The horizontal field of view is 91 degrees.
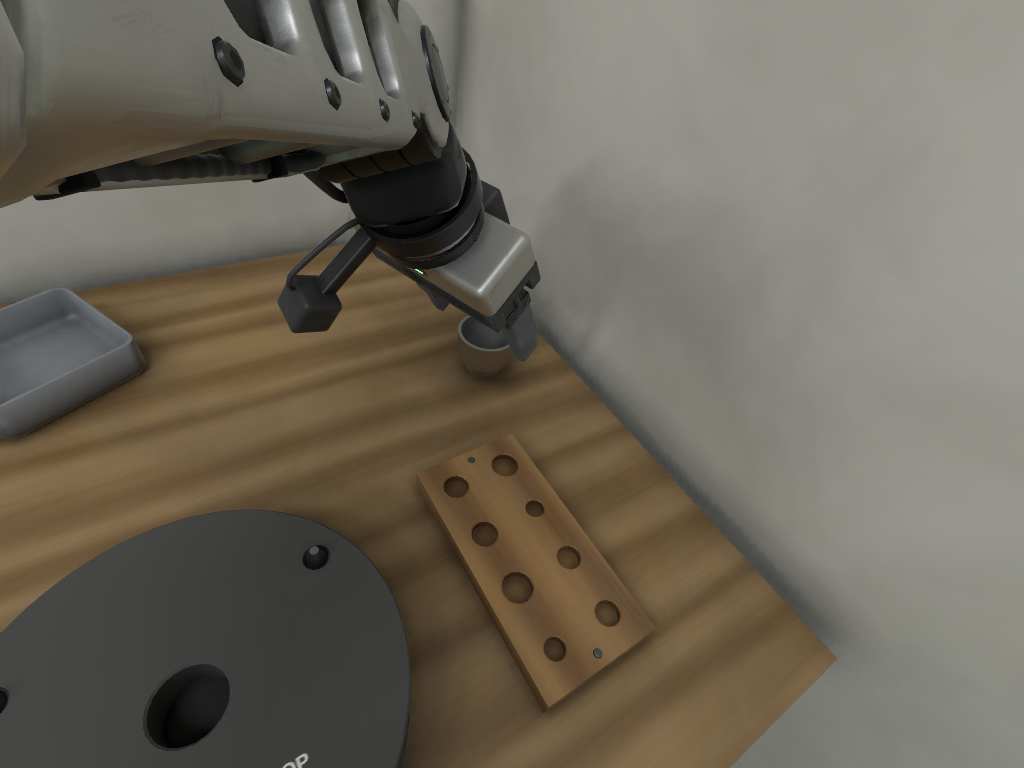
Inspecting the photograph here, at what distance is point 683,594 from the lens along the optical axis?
1.209ft

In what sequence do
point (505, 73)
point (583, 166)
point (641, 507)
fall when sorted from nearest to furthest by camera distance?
point (641, 507) < point (583, 166) < point (505, 73)

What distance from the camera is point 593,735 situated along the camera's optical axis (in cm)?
30.0

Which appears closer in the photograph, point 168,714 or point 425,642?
point 168,714

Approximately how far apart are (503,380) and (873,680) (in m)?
0.37

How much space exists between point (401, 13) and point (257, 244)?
46.3 cm

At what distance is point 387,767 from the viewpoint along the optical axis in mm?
237

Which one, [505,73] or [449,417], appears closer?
[449,417]

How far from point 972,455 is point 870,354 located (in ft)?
0.23

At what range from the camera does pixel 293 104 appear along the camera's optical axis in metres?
0.09

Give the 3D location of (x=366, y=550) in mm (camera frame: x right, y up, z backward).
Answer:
(-103, -118, -358)

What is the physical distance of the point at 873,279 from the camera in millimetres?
280

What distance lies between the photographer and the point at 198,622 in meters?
0.27

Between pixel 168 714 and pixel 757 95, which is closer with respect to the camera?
pixel 168 714

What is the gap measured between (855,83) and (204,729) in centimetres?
47.2

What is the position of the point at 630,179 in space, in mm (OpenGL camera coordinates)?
(95, 164, -405)

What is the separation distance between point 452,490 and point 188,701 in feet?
0.64

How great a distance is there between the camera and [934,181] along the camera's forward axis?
245mm

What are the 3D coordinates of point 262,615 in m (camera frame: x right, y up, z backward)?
(-0.136, -0.126, -0.274)

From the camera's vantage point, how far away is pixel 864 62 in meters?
0.25

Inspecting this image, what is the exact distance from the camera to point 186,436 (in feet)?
1.31

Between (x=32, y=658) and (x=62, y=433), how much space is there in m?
0.20

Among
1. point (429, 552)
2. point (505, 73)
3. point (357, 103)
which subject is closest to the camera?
point (357, 103)
